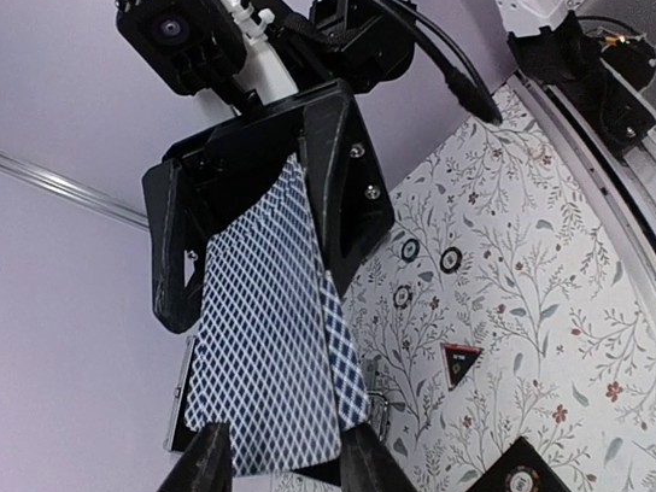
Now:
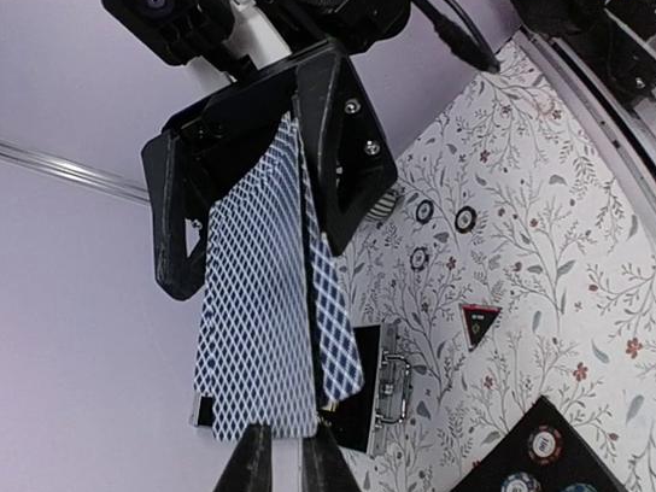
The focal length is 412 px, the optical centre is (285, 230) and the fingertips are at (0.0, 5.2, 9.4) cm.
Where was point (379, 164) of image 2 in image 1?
[378, 209]
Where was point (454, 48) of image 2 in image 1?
[462, 100]
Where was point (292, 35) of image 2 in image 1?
[298, 71]
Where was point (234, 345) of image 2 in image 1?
[229, 381]
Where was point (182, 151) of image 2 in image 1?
[184, 181]
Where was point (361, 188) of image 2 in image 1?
[360, 232]
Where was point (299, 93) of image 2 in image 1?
[306, 135]
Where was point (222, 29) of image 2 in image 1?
[234, 64]
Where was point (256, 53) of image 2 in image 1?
[263, 88]
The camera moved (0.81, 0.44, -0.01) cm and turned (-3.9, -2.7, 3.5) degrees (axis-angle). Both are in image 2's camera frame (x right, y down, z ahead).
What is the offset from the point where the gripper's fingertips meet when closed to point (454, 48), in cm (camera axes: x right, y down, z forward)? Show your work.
In image 1: (462, 100)
Lens distortion: too large to triangulate
Depth ≈ 12.9 cm
Right of the camera ≈ 6.0 cm
Down from the camera ≈ -6.5 cm
From the fingertips = (right, down, depth) - fingertips = (6.0, -6.5, 12.9) - (0.0, 5.2, 9.4) = (6.0, -11.7, 3.5) cm
Would the fingertips close on that exact spot? no
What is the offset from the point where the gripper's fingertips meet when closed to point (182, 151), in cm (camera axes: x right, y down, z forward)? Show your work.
In image 1: (184, 181)
Lens distortion: small
With the camera's turn undone = (184, 181) rotated by (3.9, 2.7, -3.5) degrees = (200, 159)
Disparity in x = 200 - 182 = 18 px
Pixels from centre = 200 - 285 = -85 px
Depth = (focal length · move right - pixels from centre · move ahead) / disparity = (412 · 0.81 - (-85) · (-0.01)) / 18 = (333.72 - 0.85) / 18 = 332.87 / 18 = 18.5 cm
Right of the camera ≈ -4.8 cm
Down from the camera ≈ -3.7 cm
From the fingertips = (right, down, depth) - fingertips = (-4.8, -3.7, 18.5) - (0.0, 5.2, 9.4) = (-4.8, -8.9, 9.1) cm
Would the fingertips close on that exact spot? no
